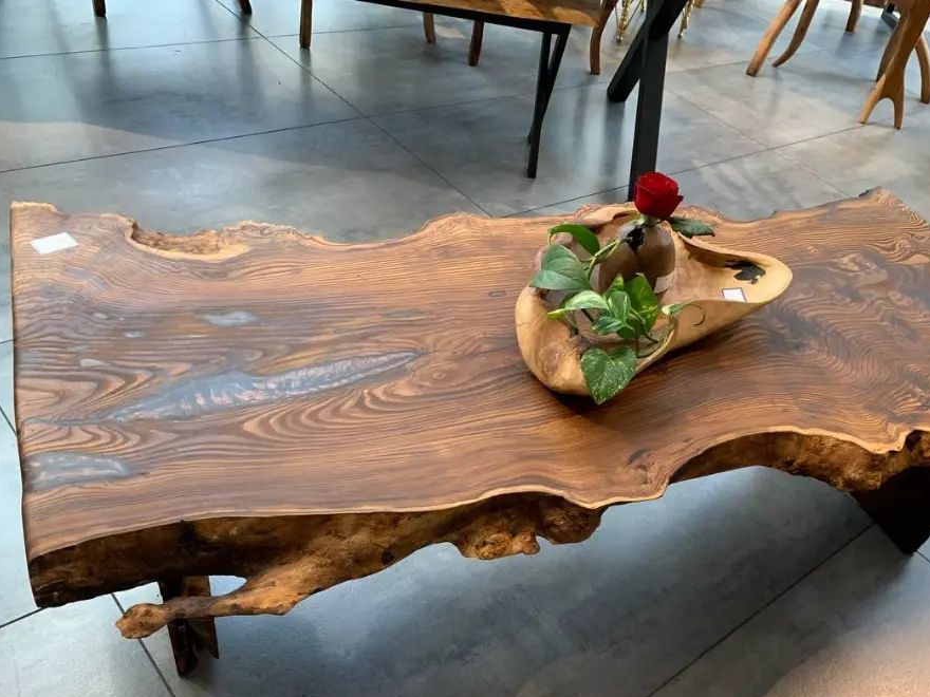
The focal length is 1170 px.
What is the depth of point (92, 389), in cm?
131.4
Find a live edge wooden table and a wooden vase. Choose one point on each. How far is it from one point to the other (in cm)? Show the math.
Live edge wooden table: at (451, 414), depth ≈ 137.1 cm
Wooden vase: at (688, 285), depth ≈ 158.4 cm
Offset across the image ≈ 35.0 cm
Depth offset = 158.4 - 137.1 = 21.3 cm
Total distance = sqrt(offset across the image^2 + depth offset^2) = sqrt(35.0^2 + 21.3^2) = 41.0 cm
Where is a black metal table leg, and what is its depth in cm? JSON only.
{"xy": [545, 89], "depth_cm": 265.3}
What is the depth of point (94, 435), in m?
1.264
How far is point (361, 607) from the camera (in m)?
1.697
